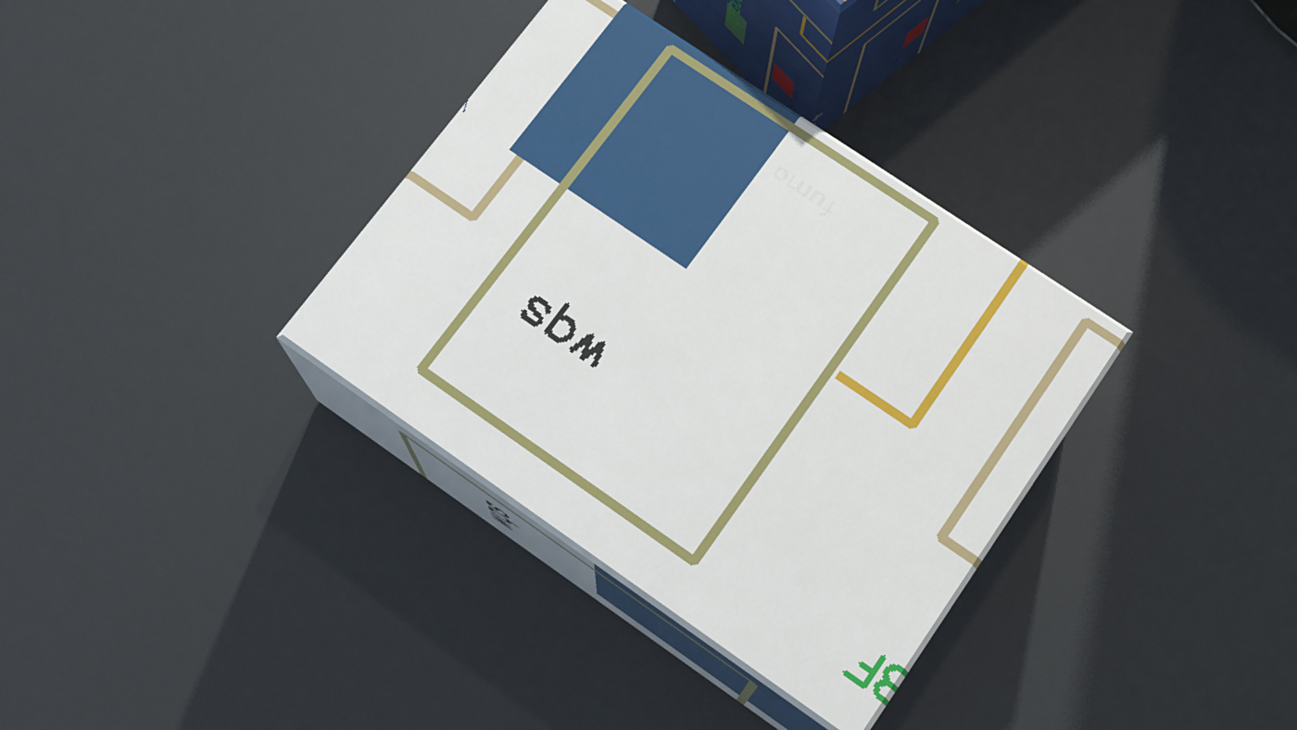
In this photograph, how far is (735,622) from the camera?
0.801ft

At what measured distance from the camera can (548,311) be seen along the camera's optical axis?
25.6cm

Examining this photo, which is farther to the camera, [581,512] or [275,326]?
[275,326]

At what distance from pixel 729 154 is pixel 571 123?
0.080 feet

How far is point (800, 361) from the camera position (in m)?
0.255

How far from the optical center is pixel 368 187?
301mm

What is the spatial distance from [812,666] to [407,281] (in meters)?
0.081

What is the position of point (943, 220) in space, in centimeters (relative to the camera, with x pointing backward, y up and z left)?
(-26.1, 2.1, -4.4)

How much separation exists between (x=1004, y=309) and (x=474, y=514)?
0.300 feet

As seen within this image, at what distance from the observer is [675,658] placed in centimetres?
28.0

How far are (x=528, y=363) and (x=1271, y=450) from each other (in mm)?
127

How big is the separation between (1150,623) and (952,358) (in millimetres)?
62

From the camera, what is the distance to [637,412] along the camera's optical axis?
0.828 feet

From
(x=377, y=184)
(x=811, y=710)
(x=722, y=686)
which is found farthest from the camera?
(x=377, y=184)

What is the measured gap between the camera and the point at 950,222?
0.261m

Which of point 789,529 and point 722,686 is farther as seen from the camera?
point 722,686

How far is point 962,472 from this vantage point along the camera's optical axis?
0.251m

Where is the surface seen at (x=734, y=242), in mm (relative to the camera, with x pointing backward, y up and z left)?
(-260, 18, -13)

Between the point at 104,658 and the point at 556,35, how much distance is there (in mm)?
121

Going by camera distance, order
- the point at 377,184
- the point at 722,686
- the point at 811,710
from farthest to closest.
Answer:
the point at 377,184
the point at 722,686
the point at 811,710

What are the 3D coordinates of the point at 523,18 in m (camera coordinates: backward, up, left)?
(-0.310, 0.061, 0.022)

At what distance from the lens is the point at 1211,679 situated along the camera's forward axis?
11.03 inches
